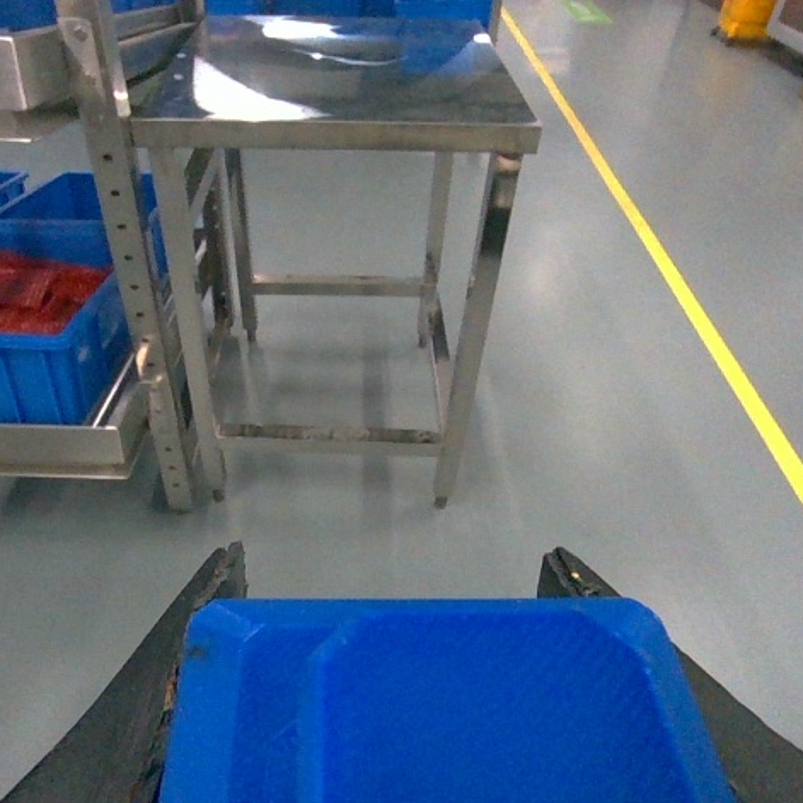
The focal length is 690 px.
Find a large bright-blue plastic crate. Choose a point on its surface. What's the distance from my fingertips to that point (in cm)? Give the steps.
Where the fingertips would meet: pixel (393, 582), depth ≈ 10.0 cm
Large bright-blue plastic crate: pixel (546, 708), depth ≈ 6.5 cm
Ahead = object depth − fingertip depth = 6.5 − 10.0 = -3.5 cm
Right of the fingertips ≈ 1.1 cm
Down from the fingertips ≈ 0.4 cm
Straight-line distance = √(ahead² + right² + down²) = √((-3.5)² + 1.1² + 0.4²) = 3.7 cm
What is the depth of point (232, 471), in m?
1.509
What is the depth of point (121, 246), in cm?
98.7
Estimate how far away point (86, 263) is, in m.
1.403
